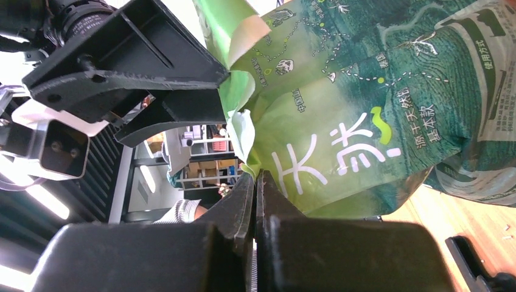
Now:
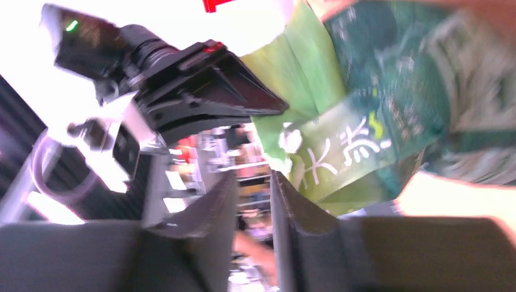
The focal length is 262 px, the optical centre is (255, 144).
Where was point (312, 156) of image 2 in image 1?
[292, 154]
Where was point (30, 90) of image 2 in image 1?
out of view
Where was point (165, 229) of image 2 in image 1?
on the gripper
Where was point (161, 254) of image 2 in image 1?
on the gripper
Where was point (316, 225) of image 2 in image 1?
on the gripper
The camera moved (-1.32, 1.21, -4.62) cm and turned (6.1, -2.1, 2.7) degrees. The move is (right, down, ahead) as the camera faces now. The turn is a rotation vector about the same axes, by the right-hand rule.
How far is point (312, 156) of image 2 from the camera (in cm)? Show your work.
Same point in image 1: (292, 154)
Lens distortion: small
Corrected for the turn = (292, 154) rotated by (-6.1, 2.1, -2.7) degrees = (303, 180)
Shift in y = 180 - 156 = 24 px
Pixels from centre = 180 - 144 = 36 px
Depth = (focal length * move down - pixels from centre * move ahead) / shift = (262 * 1.21 - 36 * (-4.62)) / 24 = (317.02 - (-166.32)) / 24 = 483.34 / 24 = 20.1 cm
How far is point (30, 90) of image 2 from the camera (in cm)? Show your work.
Same point in image 1: out of view, so can't triangulate
Depth by eye: about 82.9 cm
